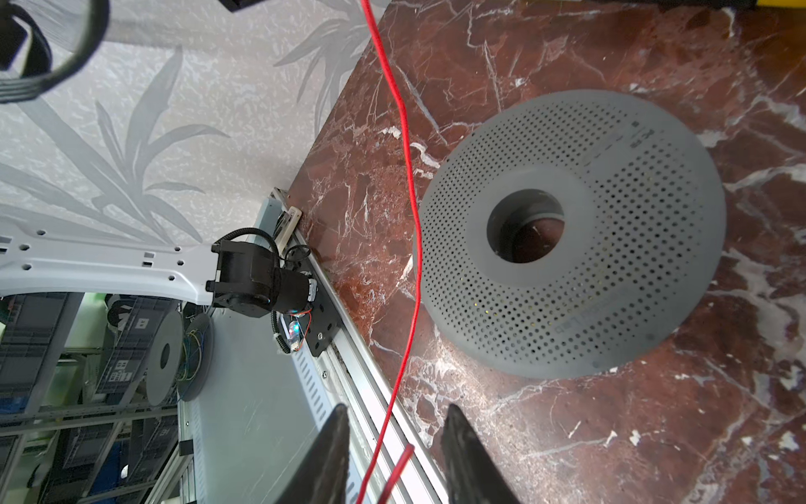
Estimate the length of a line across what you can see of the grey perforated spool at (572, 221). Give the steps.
Physical span ≈ 18.8 cm
Opposite edges: (569, 91), (577, 375)
Span in the image = √((577 - 569)² + (375 - 91)²) = 284 px
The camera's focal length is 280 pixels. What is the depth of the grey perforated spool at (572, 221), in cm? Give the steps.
Distance from the camera = focal length × physical span / span in the image = 280 × 18.8 / 284 = 18.5 cm
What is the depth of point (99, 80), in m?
0.453
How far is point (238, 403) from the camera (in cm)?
54.2
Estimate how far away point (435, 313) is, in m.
0.240
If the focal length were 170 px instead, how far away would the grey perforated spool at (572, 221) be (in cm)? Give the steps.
Distance from the camera = focal length × physical span / span in the image = 170 × 18.8 / 284 = 11.3 cm
